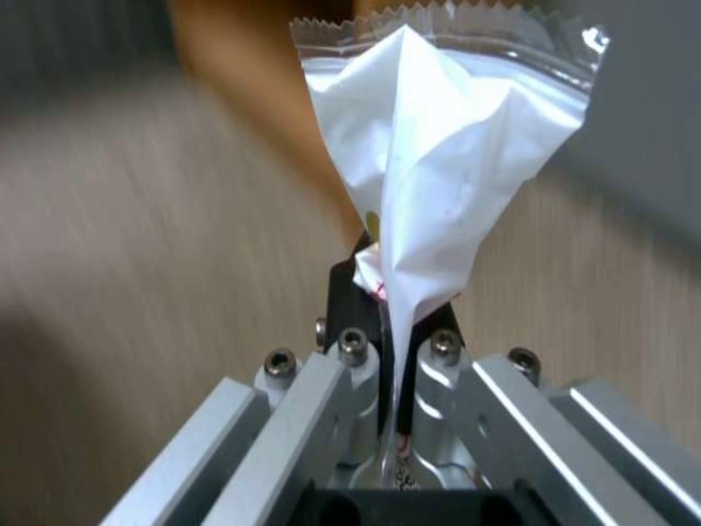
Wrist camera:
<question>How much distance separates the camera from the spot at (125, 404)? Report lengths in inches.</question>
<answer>8.3 inches</answer>
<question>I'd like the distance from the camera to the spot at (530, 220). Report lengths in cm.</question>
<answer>35.0 centimetres</answer>
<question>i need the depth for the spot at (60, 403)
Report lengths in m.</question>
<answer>0.206 metres</answer>
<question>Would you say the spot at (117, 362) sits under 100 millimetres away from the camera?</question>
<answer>nope</answer>
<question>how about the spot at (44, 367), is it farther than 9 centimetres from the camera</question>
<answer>yep</answer>
